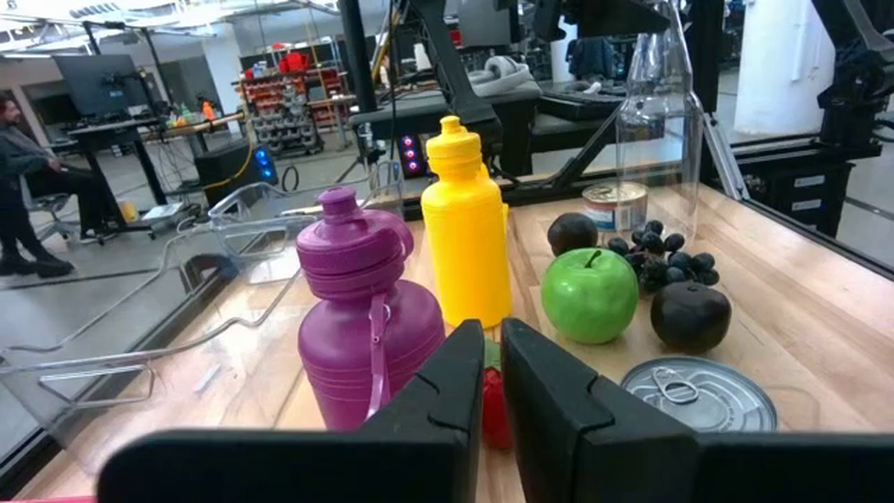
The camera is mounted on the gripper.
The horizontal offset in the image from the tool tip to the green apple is 101 mm right.
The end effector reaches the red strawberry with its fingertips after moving 17 mm right, 139 mm down and 137 mm forward.
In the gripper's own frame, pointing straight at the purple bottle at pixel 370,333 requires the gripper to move down.
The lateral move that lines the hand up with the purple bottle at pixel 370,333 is 45 mm left.
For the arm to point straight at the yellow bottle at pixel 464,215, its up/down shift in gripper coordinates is 45 mm down.
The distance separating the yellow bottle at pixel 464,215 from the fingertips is 282 mm.
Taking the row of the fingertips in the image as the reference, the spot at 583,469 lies below it.
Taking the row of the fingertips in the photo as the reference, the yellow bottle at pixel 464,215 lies above it.
